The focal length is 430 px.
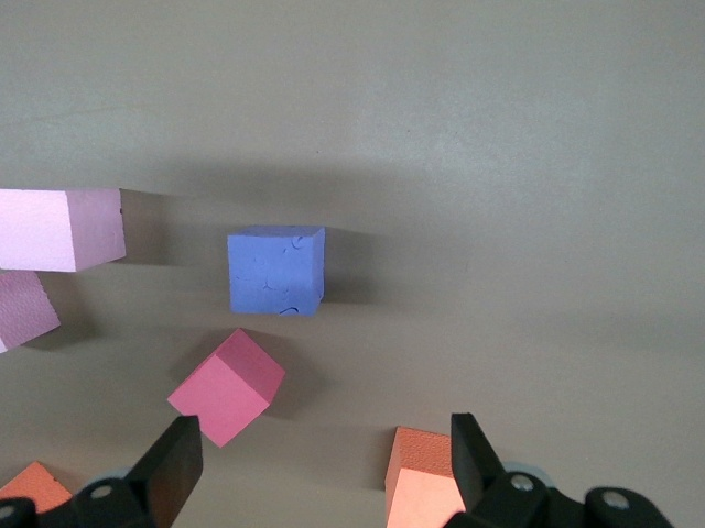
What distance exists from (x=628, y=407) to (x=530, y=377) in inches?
3.67

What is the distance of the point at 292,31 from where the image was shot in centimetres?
32.6

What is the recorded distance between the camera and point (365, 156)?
0.34 meters

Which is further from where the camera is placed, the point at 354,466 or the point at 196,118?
the point at 354,466

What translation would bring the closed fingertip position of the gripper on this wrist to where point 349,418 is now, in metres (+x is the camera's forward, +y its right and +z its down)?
(0.232, 0.006, 0.082)

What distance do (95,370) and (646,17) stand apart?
546 mm

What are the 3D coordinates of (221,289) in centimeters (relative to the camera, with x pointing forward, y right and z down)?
(37.5, -11.7, 2.1)

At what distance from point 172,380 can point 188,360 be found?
0.089 feet

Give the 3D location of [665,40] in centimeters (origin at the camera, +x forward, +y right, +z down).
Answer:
(31.3, 23.1, -16.8)

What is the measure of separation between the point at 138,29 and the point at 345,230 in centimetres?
22.7

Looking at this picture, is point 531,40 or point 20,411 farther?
point 20,411

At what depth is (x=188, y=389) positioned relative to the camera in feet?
1.09

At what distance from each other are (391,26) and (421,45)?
27mm

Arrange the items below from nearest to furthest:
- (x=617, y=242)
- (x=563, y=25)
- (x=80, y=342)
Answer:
(x=563, y=25)
(x=617, y=242)
(x=80, y=342)

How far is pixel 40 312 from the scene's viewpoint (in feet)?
1.22

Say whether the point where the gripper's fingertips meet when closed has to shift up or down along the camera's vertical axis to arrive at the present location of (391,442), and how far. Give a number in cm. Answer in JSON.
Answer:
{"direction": "down", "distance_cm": 10.7}

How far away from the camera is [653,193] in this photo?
337 millimetres

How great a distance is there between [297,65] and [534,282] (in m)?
0.26

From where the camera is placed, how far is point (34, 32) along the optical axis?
33.6cm

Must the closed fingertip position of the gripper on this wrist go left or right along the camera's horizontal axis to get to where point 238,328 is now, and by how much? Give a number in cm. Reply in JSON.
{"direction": "left", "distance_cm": 9.3}

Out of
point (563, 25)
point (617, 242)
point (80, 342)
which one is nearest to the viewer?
point (563, 25)

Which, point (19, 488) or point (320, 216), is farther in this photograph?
point (19, 488)

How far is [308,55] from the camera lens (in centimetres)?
32.9

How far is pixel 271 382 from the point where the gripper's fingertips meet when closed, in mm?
206

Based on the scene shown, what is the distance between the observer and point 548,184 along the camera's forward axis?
340 millimetres

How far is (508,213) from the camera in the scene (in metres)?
0.35

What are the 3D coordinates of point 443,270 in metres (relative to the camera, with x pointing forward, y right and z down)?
(0.360, 0.075, 0.004)
